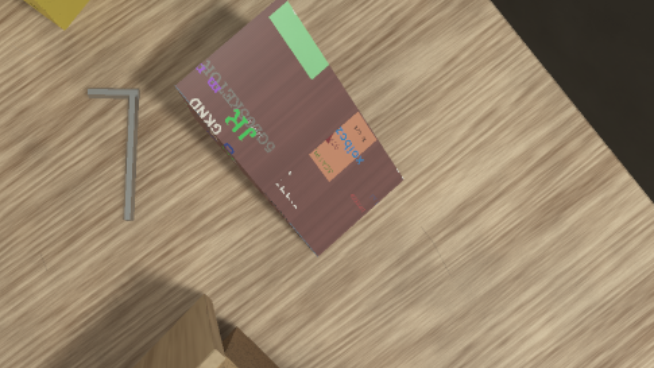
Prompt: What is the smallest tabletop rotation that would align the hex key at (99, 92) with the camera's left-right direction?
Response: 89 degrees.

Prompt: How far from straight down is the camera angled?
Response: 8 degrees.

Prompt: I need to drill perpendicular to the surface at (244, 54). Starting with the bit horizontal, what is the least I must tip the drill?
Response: 57 degrees.

